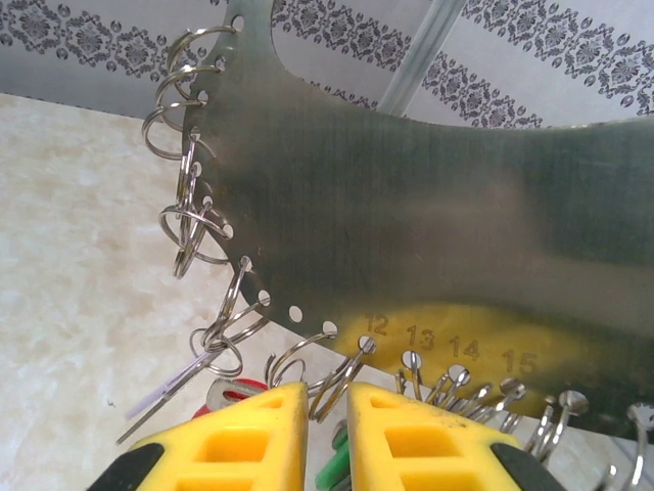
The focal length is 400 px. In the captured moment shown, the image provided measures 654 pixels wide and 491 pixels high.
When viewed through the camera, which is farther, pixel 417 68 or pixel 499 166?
pixel 417 68

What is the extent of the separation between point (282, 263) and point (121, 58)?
0.619 m

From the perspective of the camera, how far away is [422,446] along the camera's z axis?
0.237 feet

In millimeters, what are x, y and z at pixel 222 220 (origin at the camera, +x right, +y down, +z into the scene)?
(-29, -8, 110)

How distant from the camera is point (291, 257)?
0.343 ft

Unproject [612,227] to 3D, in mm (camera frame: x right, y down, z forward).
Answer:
(55, -4, 76)

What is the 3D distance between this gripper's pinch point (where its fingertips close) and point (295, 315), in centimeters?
2.5

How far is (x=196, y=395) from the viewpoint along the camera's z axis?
0.312m

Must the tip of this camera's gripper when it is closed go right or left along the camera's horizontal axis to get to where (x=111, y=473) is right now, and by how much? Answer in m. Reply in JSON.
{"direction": "left", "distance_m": 0.032}

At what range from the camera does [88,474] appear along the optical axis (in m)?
0.246

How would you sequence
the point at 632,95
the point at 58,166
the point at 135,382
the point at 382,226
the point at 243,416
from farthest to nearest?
the point at 632,95
the point at 58,166
the point at 135,382
the point at 382,226
the point at 243,416

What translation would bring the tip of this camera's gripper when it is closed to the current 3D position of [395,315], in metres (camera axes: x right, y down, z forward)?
(0.016, -0.019, 0.004)

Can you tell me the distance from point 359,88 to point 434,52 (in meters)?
0.156

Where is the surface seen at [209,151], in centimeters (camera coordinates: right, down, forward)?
(-3.1, -2.6, 10.6)

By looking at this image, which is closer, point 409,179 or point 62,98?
point 409,179

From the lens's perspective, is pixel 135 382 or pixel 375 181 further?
pixel 135 382

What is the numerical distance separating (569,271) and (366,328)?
4.7 cm

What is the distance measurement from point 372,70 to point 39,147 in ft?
1.869

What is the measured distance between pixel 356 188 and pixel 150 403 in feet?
0.894

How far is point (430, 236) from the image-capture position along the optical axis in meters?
0.090

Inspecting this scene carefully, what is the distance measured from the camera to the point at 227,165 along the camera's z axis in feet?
0.346

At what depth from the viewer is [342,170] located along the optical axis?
0.305ft

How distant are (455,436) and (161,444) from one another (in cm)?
4.8

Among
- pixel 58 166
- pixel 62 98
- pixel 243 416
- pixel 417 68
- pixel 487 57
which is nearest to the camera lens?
pixel 243 416

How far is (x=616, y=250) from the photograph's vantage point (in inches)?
3.01

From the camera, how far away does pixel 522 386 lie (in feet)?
0.289

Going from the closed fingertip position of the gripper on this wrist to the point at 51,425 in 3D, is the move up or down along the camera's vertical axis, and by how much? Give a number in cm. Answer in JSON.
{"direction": "down", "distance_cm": 7.8}
